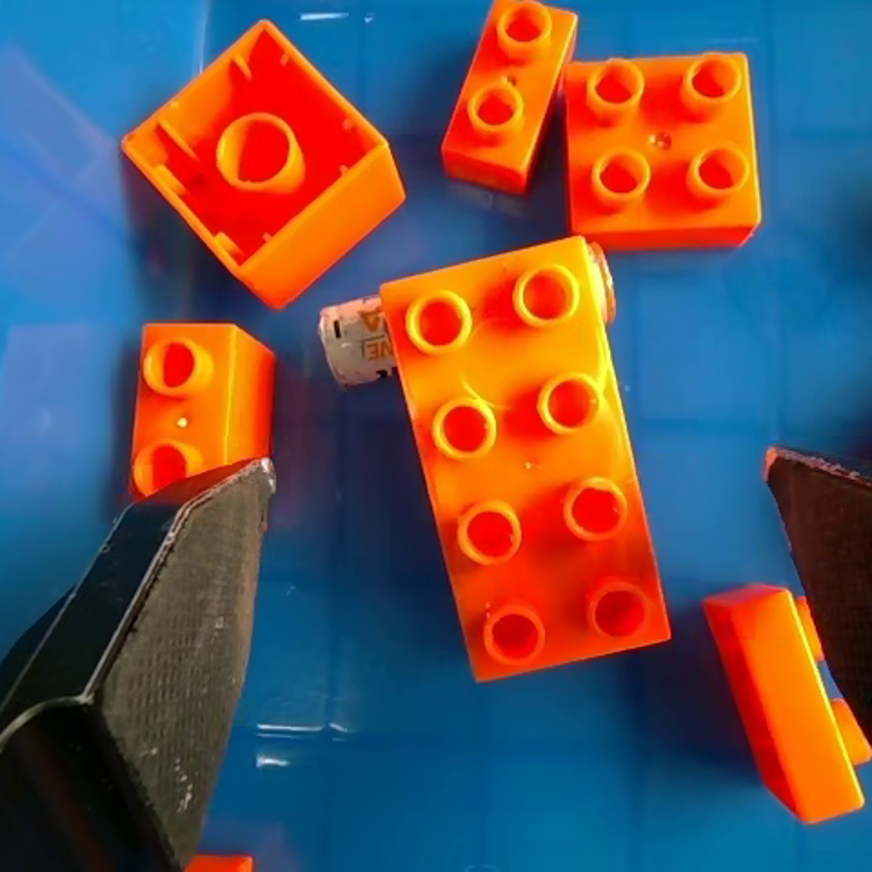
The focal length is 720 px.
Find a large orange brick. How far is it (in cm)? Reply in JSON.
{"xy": [531, 455], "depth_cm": 10.1}
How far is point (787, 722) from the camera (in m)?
0.099
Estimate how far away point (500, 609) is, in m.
0.099
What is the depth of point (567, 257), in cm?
10.2
